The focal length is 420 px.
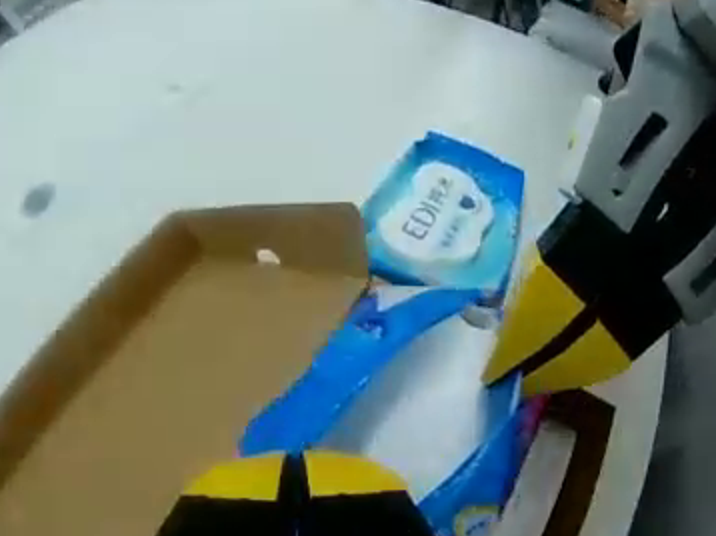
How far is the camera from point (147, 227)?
1.069ft

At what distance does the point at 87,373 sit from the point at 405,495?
242mm

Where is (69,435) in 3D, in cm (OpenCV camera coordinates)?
(-17.2, 10.5, 19.9)

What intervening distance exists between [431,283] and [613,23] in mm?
1793

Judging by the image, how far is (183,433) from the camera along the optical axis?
0.177 meters

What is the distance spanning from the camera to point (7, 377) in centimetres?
23.3

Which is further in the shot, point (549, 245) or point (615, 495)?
point (615, 495)

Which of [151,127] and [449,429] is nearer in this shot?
[449,429]

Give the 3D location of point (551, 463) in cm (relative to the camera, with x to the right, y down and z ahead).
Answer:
(10.5, 10.1, 19.0)

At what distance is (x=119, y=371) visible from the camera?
229 millimetres

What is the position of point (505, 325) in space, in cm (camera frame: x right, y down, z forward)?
(4.8, 1.8, 13.2)

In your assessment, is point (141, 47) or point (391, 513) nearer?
point (391, 513)

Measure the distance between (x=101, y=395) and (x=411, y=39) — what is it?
0.593 metres

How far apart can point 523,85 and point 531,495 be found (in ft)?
1.699

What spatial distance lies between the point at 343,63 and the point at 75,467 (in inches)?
20.27

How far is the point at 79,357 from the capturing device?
22.7cm

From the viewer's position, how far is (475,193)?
0.335 meters

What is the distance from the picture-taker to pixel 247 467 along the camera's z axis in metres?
0.092

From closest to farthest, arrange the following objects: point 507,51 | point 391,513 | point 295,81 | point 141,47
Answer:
point 391,513, point 295,81, point 141,47, point 507,51

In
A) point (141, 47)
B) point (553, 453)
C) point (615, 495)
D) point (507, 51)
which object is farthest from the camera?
point (507, 51)

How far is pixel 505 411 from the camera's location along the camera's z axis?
5.02 inches

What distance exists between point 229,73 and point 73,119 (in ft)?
0.679

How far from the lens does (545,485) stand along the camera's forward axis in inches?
7.21
